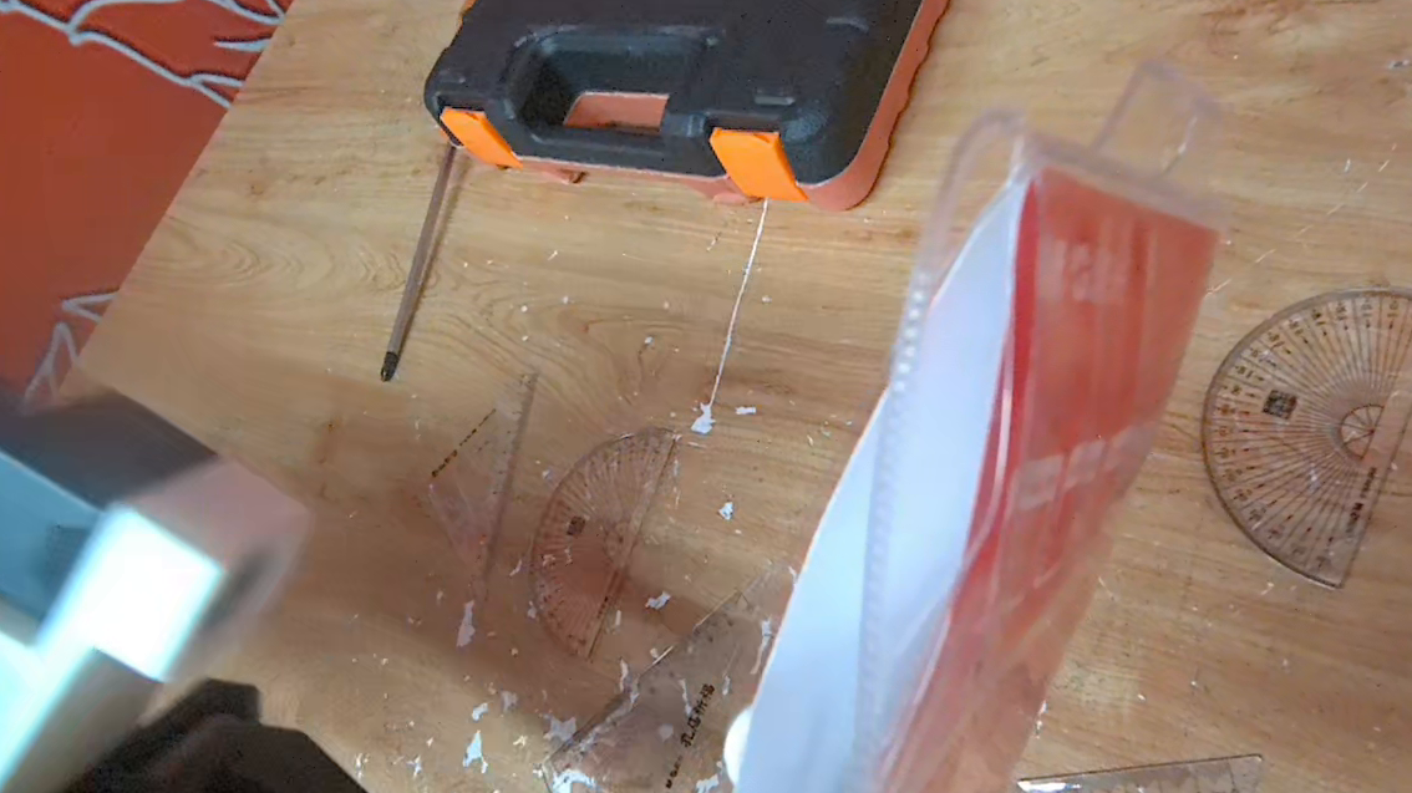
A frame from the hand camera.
estimated depth of the protractor at 1310,394 (cm)	27.6
max dimension of the protractor at 1310,394 (cm)	8.9
